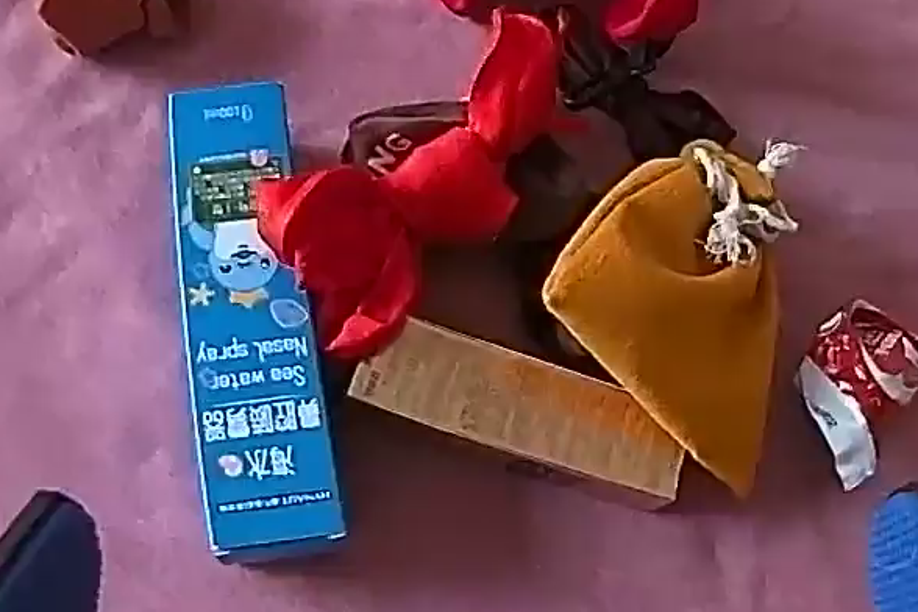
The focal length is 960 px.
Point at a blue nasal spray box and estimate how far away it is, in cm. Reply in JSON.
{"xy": [256, 319], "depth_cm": 32.9}
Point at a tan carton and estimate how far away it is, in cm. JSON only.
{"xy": [519, 416], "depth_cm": 34.1}
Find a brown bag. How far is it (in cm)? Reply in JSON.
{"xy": [567, 172], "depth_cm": 39.0}
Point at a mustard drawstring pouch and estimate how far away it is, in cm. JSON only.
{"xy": [675, 306], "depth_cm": 33.4}
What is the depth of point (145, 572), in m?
0.327
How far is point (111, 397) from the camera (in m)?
0.351
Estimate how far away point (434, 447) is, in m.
0.367
